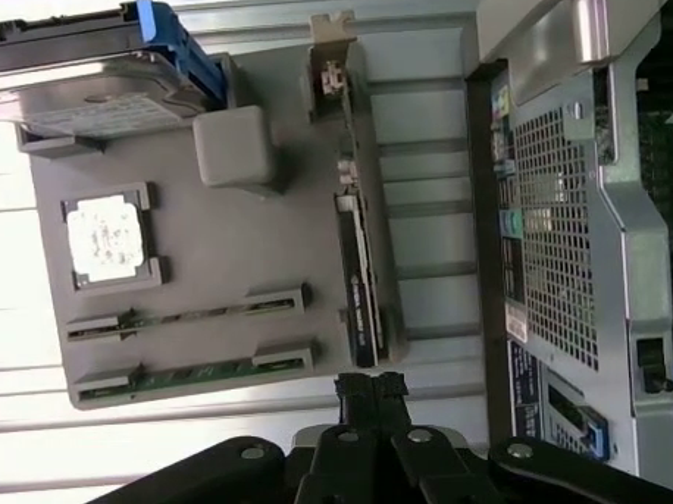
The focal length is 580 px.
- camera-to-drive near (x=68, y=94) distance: 237 millimetres
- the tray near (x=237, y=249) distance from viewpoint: 361 millimetres
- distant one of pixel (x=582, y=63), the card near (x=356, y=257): the card near (x=356, y=257)
